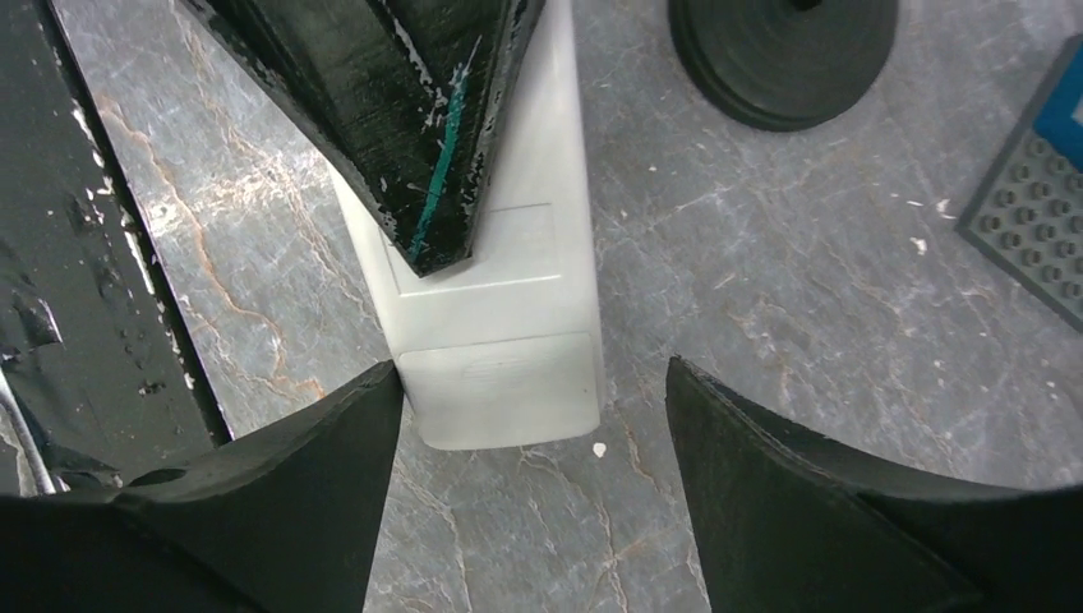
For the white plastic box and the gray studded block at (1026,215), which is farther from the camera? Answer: The gray studded block
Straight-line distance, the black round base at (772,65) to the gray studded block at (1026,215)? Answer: About 6.7 inches
